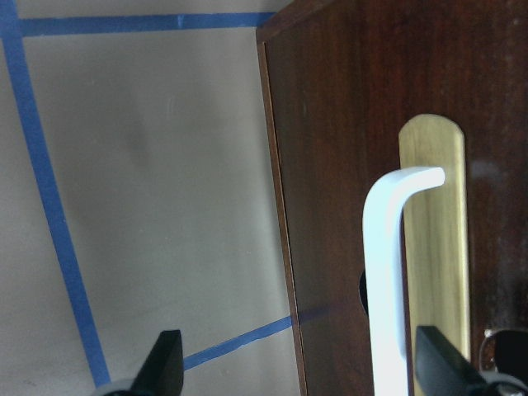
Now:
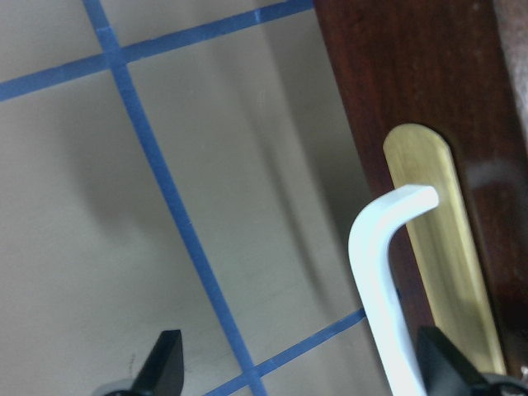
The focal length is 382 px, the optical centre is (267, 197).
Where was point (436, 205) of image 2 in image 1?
moved
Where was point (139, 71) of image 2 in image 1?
[35, 48]
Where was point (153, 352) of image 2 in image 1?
on the gripper
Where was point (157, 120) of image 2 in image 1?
[47, 103]
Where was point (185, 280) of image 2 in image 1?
[46, 283]
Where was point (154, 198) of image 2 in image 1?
[26, 187]
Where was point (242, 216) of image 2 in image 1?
[126, 223]
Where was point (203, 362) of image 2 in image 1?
[52, 376]
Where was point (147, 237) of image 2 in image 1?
[9, 228]
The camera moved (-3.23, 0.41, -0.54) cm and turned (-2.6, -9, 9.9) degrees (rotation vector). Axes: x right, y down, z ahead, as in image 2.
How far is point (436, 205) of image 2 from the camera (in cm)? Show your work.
In image 1: it moved, so can't triangulate
Depth ≈ 14.0 cm
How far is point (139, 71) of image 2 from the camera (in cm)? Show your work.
In image 1: (35, 48)
Lens distortion: small
With the camera's turn undone = (35, 48) rotated by (2.6, 9, -9.9) degrees = (86, 76)
Shift in x = 86 - 139 = -53 px
Pixels from centre = 86 - 267 = -181 px
Depth = (focal length × move right - pixels from centre × move ahead) / shift = (382 × (-3.23) - (-181) × (-0.54)) / (-53) = (-1233.86 - 97.74) / (-53) = -1331.6 / (-53) = 25.1 cm
